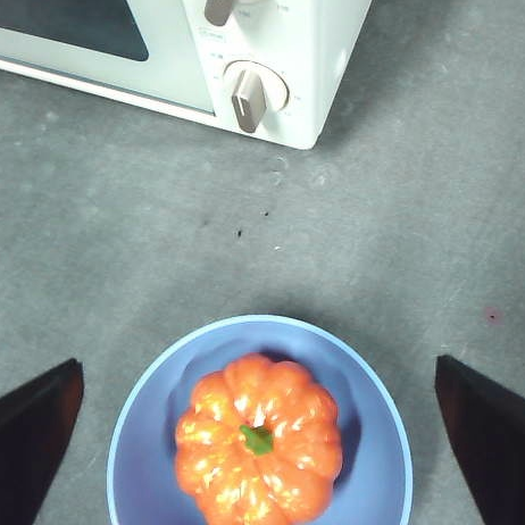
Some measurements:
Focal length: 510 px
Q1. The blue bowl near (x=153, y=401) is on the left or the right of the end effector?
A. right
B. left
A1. B

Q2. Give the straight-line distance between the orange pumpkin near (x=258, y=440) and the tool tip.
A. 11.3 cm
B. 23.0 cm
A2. A

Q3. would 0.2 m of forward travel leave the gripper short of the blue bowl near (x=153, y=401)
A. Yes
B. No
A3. B

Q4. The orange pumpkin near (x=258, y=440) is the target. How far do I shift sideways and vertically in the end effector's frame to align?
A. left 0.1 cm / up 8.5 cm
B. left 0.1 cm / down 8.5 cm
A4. B

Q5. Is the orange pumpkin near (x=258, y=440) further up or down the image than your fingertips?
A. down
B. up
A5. A

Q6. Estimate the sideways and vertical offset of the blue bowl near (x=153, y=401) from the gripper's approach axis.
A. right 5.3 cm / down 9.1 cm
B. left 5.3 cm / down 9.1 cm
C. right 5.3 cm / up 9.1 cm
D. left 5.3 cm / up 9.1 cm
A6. B

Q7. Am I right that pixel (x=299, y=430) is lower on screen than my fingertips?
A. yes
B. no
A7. A

